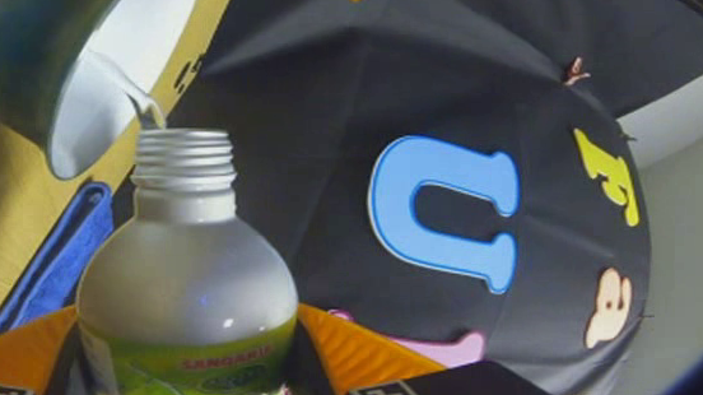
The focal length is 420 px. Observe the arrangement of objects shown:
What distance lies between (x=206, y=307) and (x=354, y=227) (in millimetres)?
547

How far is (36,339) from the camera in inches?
3.27

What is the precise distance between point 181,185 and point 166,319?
0.120 ft

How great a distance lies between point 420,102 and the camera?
652 millimetres

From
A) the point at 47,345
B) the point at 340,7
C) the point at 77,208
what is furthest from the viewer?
the point at 340,7

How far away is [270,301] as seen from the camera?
0.097 metres

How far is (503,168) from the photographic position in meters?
0.714

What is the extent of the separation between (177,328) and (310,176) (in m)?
0.545

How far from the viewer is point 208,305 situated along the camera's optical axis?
3.35 inches

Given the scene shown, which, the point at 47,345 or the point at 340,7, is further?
the point at 340,7

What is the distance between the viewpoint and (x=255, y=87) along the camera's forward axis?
0.596 m

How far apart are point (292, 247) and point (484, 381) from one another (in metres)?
0.553

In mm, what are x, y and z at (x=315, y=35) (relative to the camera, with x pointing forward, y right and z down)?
(602, -43, -291)

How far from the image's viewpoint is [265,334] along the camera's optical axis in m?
0.095

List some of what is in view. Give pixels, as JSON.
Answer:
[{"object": "silver water bottle", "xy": [186, 297]}]

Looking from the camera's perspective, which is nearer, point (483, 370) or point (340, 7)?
point (483, 370)

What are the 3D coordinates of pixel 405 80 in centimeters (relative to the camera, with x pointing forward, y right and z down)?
(63.9, 9.8, -20.7)

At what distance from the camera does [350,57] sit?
24.22 inches
